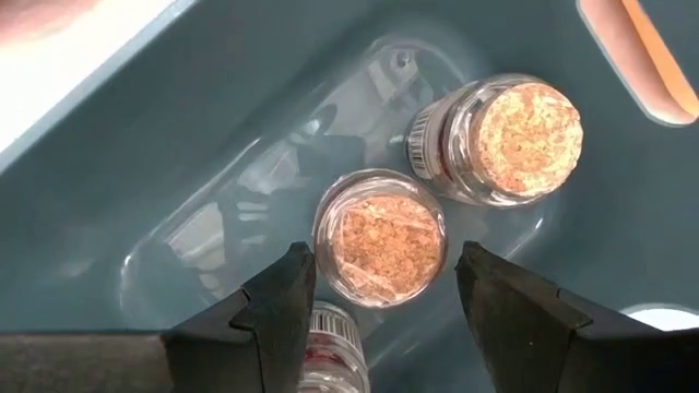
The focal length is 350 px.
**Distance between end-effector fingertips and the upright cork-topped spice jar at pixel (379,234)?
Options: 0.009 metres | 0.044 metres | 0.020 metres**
0.020 metres

